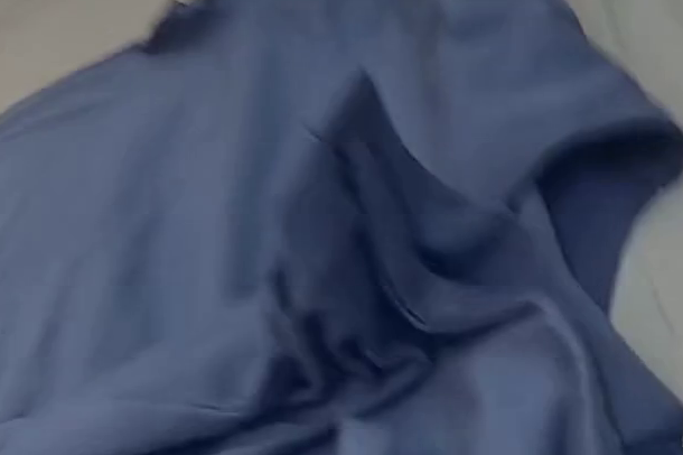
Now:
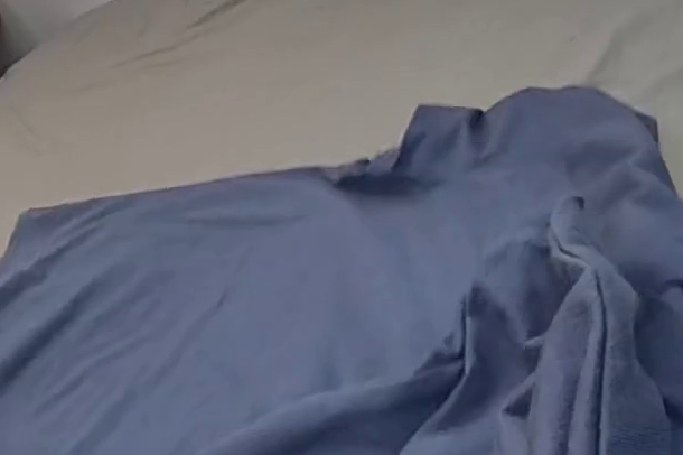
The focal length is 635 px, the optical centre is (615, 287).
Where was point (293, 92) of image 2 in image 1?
[107, 14]
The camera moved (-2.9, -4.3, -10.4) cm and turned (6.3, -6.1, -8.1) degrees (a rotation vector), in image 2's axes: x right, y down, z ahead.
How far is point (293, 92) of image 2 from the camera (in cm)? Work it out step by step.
Match in image 1: (107, 14)
Lens distortion: too large to triangulate
Estimated depth ≈ 55.6 cm
